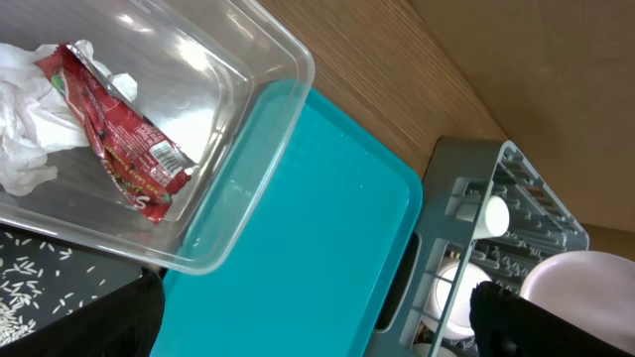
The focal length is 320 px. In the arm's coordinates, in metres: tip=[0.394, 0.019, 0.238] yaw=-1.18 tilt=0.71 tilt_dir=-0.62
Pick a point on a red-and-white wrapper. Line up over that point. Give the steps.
Red-and-white wrapper: at (118, 149)
Spot straight below the gripper: (165, 196)
Gap right in the picture: about -0.032 m
Gap up in the picture: about 0.039 m
Picture right, in the arm's axes = (cos(yaw), sin(yaw)) = (cos(-1.18), sin(-1.18)) = (0.381, -0.925)
Picture up, in the arm's axes = (-sin(yaw), cos(yaw)) = (0.925, 0.381)
Move = gap right * picture right + gap up * picture up = -0.032 * (0.381, -0.925) + 0.039 * (0.925, 0.381) = (0.024, 0.044) m
New position = tip + move = (0.394, 0.019) + (0.024, 0.044) = (0.418, 0.063) m
Length of the move = sqrt(0.024^2 + 0.044^2) = 0.050 m
Lined up before the move (within 0.02 m)? 0.050 >= 0.02, so no
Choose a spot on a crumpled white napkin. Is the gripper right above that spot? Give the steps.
Crumpled white napkin: at (24, 118)
Spot straight below the gripper: (165, 196)
Gap right in the picture: about -0.085 m
Gap up in the picture: about 0.059 m
Picture right, in the arm's axes = (cos(yaw), sin(yaw)) = (cos(-1.18), sin(-1.18)) = (0.381, -0.925)
Picture up, in the arm's axes = (-sin(yaw), cos(yaw)) = (0.925, 0.381)
Move = gap right * picture right + gap up * picture up = -0.085 * (0.381, -0.925) + 0.059 * (0.925, 0.381) = (0.022, 0.101) m
New position = tip + move = (0.394, 0.019) + (0.022, 0.101) = (0.416, 0.120) m
Length of the move = sqrt(0.022^2 + 0.101^2) = 0.103 m
Lined up (within 0.02 m)? 0.103 >= 0.02, so no
